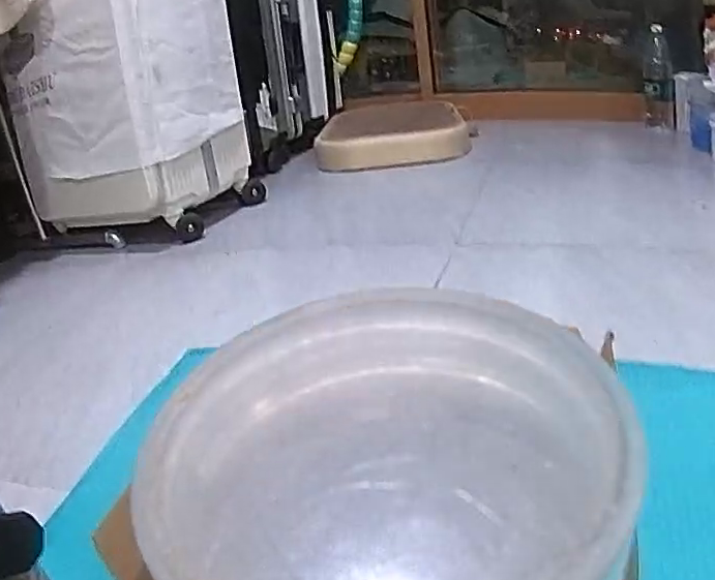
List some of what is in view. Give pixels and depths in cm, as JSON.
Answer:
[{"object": "brown-labelled jar", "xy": [389, 514], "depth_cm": 6.2}]

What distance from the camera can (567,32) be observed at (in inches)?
84.41

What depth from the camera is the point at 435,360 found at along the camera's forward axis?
0.078 metres

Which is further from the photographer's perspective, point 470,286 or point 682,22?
point 682,22

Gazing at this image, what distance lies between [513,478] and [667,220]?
1.021 meters

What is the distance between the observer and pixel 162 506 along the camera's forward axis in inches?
2.56

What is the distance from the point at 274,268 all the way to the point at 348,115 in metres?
1.030

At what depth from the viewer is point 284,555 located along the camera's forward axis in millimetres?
59

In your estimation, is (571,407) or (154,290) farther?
(154,290)

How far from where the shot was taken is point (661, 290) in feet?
2.363

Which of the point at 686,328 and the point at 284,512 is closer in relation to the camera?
the point at 284,512

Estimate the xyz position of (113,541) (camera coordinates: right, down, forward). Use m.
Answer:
(-0.126, 0.121, 0.286)

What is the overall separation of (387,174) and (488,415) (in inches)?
53.82

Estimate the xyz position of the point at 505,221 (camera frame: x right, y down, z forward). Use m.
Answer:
(0.237, -0.114, 1.012)

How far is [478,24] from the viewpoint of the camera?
2.274 meters

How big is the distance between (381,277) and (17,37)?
2.912 ft

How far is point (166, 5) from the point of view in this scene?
1.026m

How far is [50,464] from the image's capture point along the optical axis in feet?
1.853
